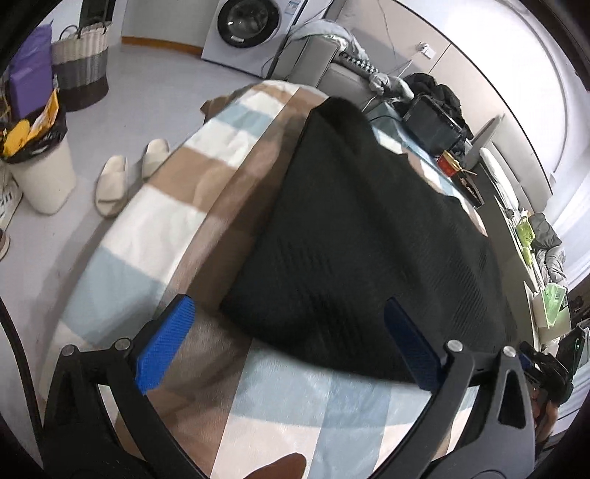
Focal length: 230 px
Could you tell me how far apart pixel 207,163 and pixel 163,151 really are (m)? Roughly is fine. 0.84 m
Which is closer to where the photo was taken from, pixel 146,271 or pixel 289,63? Pixel 146,271
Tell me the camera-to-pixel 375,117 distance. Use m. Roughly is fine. 1.22 m
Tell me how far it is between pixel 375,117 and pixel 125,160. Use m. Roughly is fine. 1.38 m
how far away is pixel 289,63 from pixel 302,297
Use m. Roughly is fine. 1.88 m
